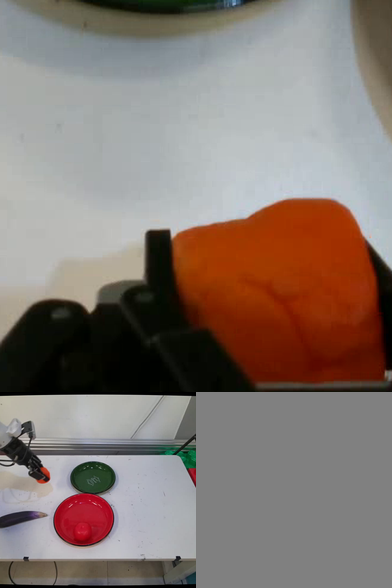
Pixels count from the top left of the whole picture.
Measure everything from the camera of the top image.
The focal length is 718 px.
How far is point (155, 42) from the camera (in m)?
0.323
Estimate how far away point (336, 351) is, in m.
0.140
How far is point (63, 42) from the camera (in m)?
0.322
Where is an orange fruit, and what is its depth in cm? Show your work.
Position in the image: (283, 289)
Edges: (185, 306), (377, 285)
Apparent size = sqrt((377 - 185)**2 + (306 - 285)**2) = 193 px
Physical size ~ 3.9 cm
Depth = focal length * physical size / apparent size = 718 * 3.9 / 193 = 14.5 cm
